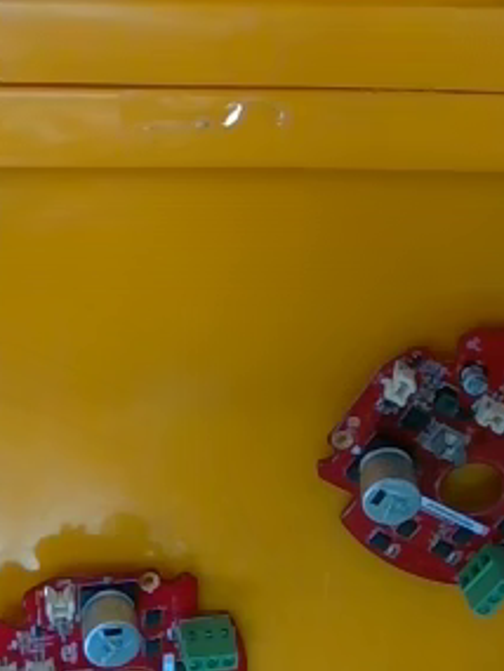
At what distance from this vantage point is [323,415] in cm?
27.0

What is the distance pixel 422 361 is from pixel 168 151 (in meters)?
0.108

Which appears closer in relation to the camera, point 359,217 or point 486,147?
point 486,147

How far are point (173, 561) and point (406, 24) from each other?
18.0 centimetres

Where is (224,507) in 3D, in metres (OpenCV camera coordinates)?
(-0.008, 0.051, 0.280)

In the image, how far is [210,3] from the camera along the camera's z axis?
16.6 cm

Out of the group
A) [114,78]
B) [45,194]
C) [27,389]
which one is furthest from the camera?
[27,389]

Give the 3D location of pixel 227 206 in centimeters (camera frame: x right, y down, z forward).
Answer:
(-0.7, -3.4, 24.3)

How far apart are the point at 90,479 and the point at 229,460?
4.1cm

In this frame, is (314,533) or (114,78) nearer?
(114,78)

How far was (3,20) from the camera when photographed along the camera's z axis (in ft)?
0.535

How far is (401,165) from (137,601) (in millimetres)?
163

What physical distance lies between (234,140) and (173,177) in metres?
0.068

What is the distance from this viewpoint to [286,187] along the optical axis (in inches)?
9.55

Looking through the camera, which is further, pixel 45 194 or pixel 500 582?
pixel 500 582

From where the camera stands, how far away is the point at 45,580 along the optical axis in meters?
0.285

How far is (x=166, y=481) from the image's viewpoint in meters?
0.275

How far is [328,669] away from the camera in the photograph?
1.005 feet

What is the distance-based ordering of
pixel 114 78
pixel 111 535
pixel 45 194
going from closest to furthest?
pixel 114 78, pixel 45 194, pixel 111 535

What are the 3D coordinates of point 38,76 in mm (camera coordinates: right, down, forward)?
(-39, -48, 167)

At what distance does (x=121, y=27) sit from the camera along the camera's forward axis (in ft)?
0.541

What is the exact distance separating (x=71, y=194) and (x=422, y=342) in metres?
0.105

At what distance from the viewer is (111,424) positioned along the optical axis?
0.266m
